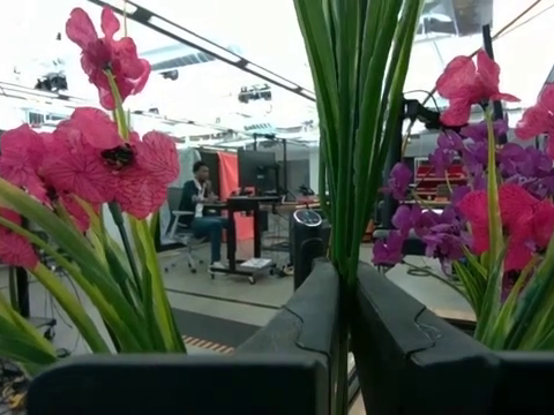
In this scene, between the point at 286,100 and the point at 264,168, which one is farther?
the point at 286,100

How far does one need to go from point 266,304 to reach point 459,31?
127.93 inches

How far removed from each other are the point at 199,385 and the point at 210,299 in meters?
3.80

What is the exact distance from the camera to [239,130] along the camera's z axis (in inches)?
191.57

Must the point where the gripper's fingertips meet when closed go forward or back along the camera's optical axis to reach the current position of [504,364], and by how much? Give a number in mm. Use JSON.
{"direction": "back", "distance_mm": 75}

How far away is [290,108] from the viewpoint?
473.3cm

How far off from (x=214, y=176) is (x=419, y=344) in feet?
15.55

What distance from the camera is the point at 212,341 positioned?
2727 millimetres

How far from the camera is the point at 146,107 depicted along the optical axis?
4.98 metres

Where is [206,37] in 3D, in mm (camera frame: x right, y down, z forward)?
(-621, -1506, 3376)

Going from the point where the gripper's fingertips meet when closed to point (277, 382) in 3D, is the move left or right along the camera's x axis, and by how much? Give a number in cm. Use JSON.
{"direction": "left", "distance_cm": 2.0}

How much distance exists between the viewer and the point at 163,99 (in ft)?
16.17

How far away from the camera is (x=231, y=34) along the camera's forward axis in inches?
137.21

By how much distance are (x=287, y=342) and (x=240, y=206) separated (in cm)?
416.5

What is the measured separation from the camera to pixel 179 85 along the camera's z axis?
4861 millimetres

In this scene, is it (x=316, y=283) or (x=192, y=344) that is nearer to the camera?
(x=316, y=283)

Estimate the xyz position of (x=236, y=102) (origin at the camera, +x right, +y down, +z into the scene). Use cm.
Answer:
(-50.9, -133.9, 482.0)

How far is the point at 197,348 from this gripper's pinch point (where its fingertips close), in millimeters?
2729

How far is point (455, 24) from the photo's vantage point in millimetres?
3457

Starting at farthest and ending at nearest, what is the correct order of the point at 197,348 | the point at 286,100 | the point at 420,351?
the point at 286,100
the point at 197,348
the point at 420,351

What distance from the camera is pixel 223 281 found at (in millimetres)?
4264

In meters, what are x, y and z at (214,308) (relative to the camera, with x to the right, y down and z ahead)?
(-0.559, 0.912, 3.421)

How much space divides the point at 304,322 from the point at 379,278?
29 mm

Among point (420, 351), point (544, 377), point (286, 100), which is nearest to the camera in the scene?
point (544, 377)

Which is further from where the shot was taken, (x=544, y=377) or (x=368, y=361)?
(x=368, y=361)

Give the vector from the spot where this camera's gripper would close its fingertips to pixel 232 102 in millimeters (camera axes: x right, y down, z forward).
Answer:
(-573, -1360, 4717)

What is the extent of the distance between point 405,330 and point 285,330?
0.02m
